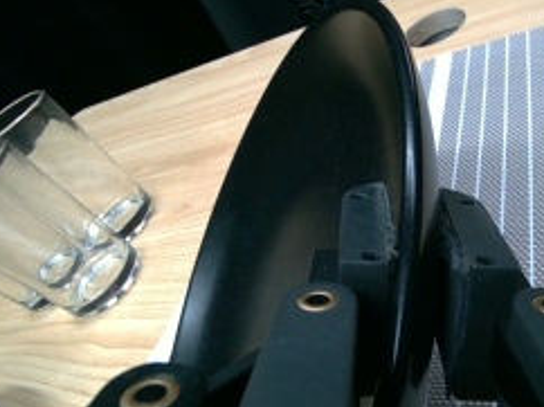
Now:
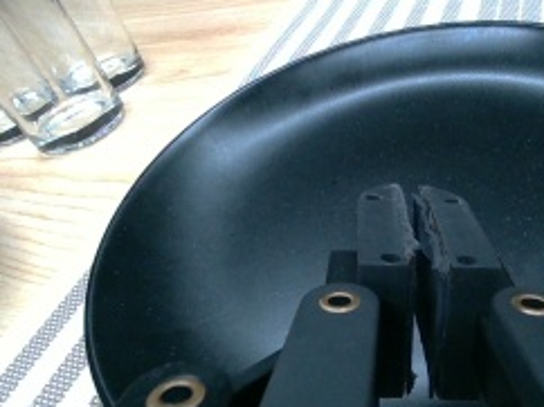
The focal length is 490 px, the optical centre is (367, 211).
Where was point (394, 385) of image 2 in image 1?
on the gripper
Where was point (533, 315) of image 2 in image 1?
on the gripper
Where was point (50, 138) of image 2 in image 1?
[83, 303]
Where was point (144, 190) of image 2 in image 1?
hidden
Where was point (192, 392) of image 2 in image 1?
on the gripper
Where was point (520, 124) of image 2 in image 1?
hidden
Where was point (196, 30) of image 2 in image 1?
[195, 151]
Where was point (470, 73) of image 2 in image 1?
hidden
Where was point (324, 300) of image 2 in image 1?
on the gripper
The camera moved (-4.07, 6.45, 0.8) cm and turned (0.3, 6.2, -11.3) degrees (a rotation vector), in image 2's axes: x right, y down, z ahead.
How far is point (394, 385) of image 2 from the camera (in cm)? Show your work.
In image 1: it moves with the camera, so can't triangulate
Depth ≈ 8.0 cm
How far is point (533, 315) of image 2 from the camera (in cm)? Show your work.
In image 1: it moves with the camera, so can't triangulate
Depth ≈ 6.9 cm
